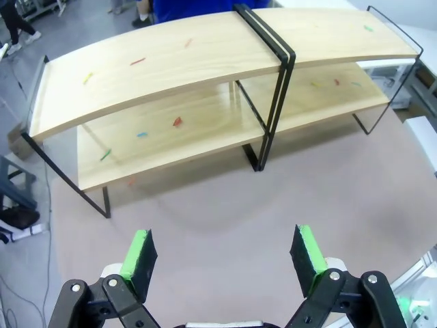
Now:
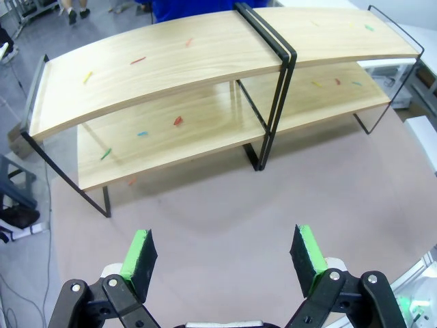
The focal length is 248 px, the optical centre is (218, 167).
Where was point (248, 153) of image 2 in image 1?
[248, 154]
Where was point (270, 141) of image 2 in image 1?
[269, 142]
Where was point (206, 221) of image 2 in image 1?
[206, 222]
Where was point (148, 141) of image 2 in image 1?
[148, 142]
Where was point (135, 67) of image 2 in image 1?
[135, 68]
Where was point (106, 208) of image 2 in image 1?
[105, 209]
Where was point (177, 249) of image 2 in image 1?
[177, 250]
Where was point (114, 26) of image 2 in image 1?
[114, 27]
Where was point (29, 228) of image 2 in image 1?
[29, 229]
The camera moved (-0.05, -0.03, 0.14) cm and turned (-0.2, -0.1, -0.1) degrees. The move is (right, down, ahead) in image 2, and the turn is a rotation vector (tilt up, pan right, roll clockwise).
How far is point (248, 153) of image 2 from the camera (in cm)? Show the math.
In image 1: (248, 154)
Lens distortion: small
Without the rotation = (248, 154) rotated by (0.2, 0.1, 0.1) degrees = (248, 153)
Parallax in x = 248 - 248 = 0 px, too small to triangulate
Depth ~ 66.4 cm
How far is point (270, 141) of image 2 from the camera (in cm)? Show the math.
In image 1: (269, 142)
Lens distortion: small
Without the rotation = (269, 142) rotated by (0.2, 0.1, 0.1) degrees = (270, 141)
Parallax in x = 270 - 270 = 0 px, too small to triangulate
Depth ~ 52.0 cm
